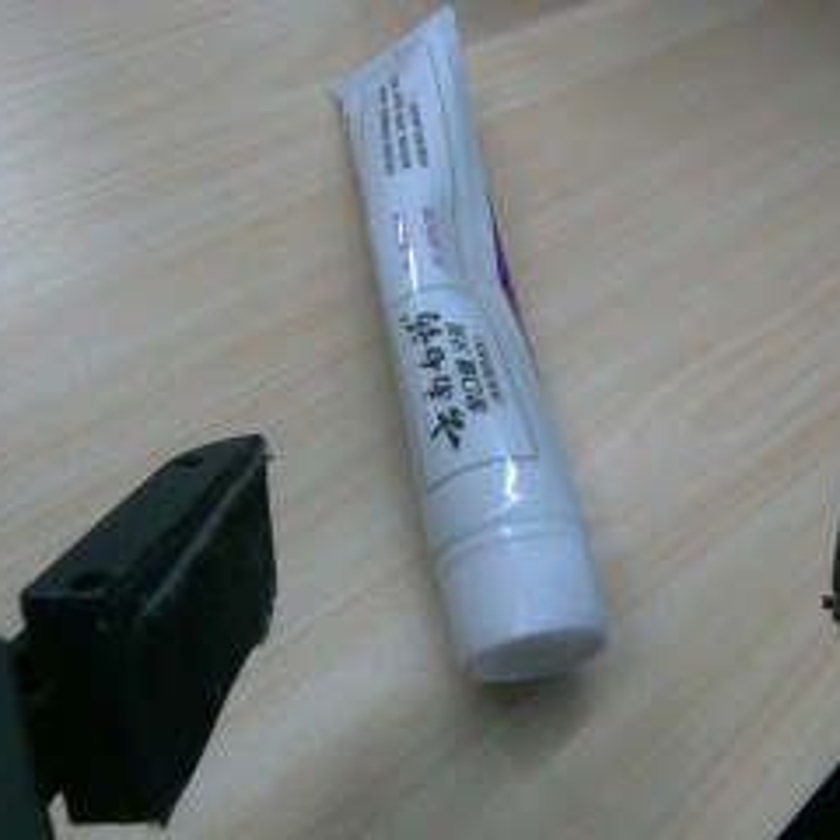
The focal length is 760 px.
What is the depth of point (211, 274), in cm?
19.6
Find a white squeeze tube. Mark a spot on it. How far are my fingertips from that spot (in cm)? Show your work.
Where the fingertips would meet: at (561, 470), depth: about 11.4 cm
White squeeze tube: at (498, 498), depth: about 13.4 cm
Ahead = object depth - fingertip depth = 13.4 - 11.4 = 2.0 cm
Right of the fingertips: about -0.9 cm
Down from the fingertips: about 0.6 cm
Distance = sqrt(ahead^2 + right^2 + down^2) = sqrt(2.0^2 + (-0.9)^2 + 0.6^2) = 2.3 cm
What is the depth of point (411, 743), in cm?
13.4
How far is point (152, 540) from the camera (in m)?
0.070
